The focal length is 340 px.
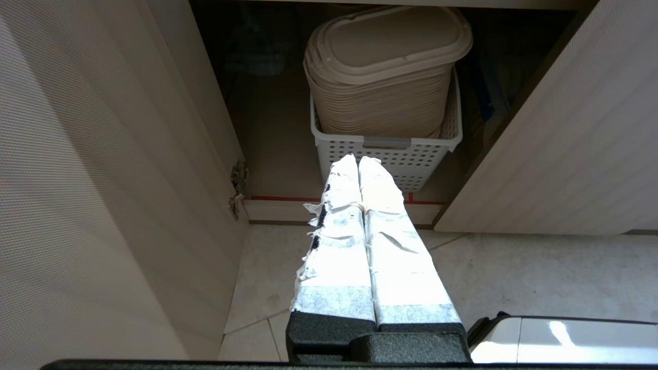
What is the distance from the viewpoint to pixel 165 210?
369 mm

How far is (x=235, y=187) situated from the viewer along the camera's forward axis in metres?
0.608

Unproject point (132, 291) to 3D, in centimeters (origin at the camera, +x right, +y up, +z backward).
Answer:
(-18.8, -9.8, -32.0)

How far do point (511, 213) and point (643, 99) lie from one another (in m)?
0.299

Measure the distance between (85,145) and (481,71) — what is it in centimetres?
60.8

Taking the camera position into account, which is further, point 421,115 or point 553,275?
point 553,275

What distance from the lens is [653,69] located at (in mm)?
332

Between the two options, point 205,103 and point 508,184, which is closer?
point 205,103

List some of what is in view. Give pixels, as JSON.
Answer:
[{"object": "white basket", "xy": [385, 153]}]

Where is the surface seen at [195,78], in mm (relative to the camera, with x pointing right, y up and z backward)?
(-170, 144, -426)

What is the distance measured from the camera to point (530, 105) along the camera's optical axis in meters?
0.379

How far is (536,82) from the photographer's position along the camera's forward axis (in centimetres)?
35.5

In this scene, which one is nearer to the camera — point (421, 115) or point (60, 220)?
point (60, 220)

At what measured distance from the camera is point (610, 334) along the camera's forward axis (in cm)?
42.7

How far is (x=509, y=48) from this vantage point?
1.993 ft

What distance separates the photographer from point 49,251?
0.735 feet

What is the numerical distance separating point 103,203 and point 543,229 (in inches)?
30.48

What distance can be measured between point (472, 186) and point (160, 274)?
469mm
